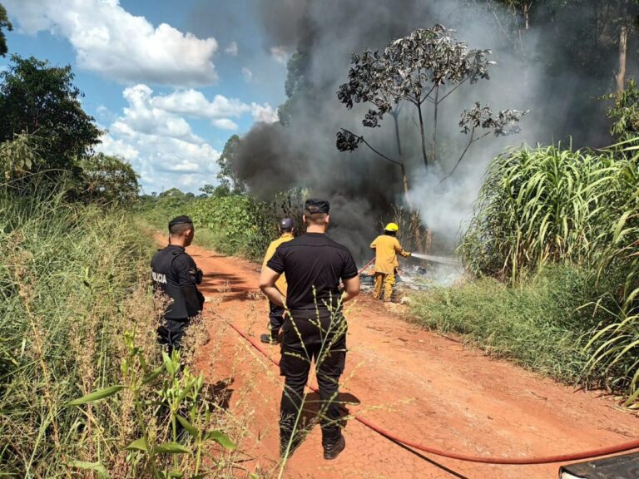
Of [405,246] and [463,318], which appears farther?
[405,246]

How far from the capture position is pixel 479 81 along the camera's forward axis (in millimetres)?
13023

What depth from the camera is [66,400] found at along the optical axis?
255 centimetres

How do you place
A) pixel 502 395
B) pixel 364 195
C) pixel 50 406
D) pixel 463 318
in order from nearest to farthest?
1. pixel 50 406
2. pixel 502 395
3. pixel 463 318
4. pixel 364 195

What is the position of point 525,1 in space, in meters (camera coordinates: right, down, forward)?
(6.41, -7.43, 13.91)

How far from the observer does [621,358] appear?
4.13 meters

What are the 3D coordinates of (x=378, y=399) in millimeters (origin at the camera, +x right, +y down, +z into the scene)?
(501, 1368, 3812)

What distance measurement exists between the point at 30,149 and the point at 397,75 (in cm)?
712

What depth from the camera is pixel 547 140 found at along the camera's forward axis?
48.9ft

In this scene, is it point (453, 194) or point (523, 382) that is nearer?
point (523, 382)

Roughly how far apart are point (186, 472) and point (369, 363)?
9.35 ft

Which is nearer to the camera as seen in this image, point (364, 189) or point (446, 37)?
point (446, 37)

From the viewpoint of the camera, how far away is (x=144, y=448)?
1433 mm

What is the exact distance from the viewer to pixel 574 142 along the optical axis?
15562 mm

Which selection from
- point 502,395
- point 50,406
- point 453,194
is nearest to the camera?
point 50,406

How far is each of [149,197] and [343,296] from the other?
105 ft

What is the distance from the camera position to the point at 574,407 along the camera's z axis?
3.80 metres

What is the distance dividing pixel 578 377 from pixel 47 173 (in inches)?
324

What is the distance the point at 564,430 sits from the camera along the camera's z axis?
11.2 ft

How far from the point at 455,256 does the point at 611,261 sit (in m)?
3.37

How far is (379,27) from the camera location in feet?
42.2

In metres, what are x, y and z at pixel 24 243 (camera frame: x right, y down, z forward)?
(-2.69, 0.03, 4.07)

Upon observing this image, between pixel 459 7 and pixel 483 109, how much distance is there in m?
5.07
